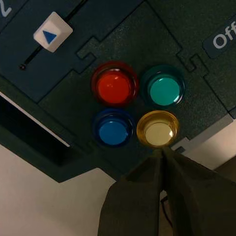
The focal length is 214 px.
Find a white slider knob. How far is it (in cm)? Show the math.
Pixel: (52, 32)
Edge pixels: (41, 45), (63, 20)
Apparent size = sqrt((63 - 41)^2 + (45 - 20)^2) = 33 px
Real size: about 1.9 cm
Distance = focal length * real size / apparent size = 214 * 1.9 / 33 = 12.3 cm
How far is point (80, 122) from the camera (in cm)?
15.8
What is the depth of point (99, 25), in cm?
12.9
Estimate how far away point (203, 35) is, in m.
0.137
